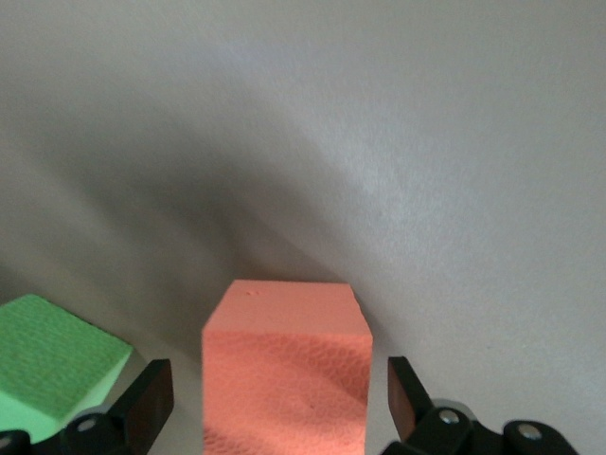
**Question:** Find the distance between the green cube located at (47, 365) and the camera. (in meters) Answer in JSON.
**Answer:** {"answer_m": 0.15}

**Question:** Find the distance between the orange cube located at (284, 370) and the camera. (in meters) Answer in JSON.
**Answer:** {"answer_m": 0.12}

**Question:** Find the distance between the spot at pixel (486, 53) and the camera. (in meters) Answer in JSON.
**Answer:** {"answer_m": 0.17}

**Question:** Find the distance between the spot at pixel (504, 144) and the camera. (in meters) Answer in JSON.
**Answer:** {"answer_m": 0.17}

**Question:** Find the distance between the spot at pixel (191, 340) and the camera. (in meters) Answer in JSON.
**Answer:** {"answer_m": 0.19}

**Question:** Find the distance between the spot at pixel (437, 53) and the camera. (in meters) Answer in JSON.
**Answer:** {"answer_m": 0.17}

